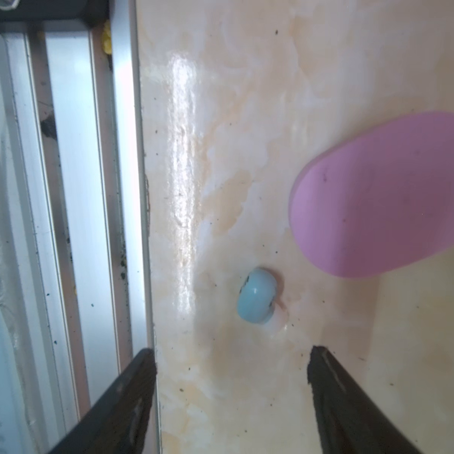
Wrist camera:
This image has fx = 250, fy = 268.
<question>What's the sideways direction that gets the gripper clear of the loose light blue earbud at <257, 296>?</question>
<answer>Left.</answer>
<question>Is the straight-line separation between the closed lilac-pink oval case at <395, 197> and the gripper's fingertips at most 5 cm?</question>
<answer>No.</answer>
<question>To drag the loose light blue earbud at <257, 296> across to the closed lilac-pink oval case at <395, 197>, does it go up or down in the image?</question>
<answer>Up.</answer>
